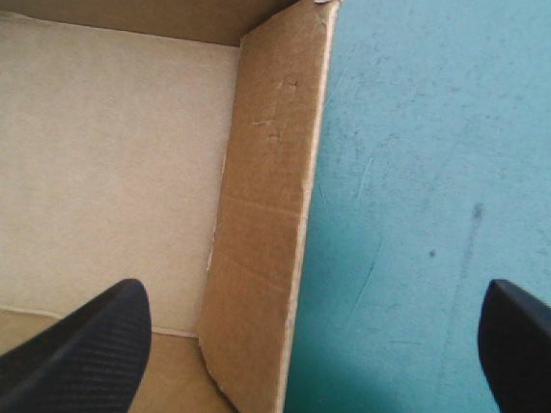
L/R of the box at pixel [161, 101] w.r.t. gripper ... Left
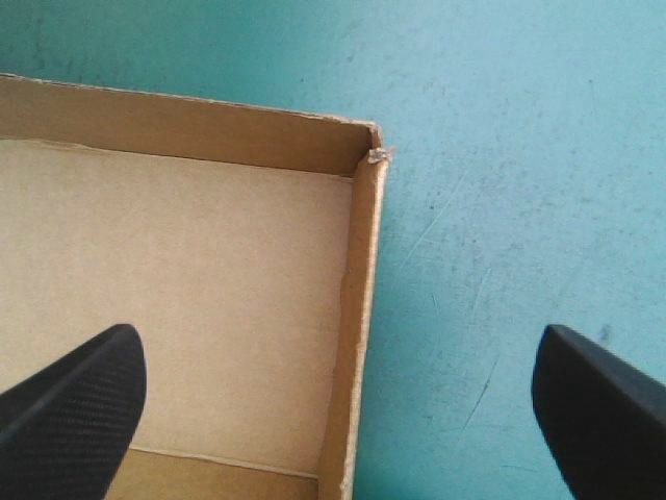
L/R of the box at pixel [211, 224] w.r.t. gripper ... Left
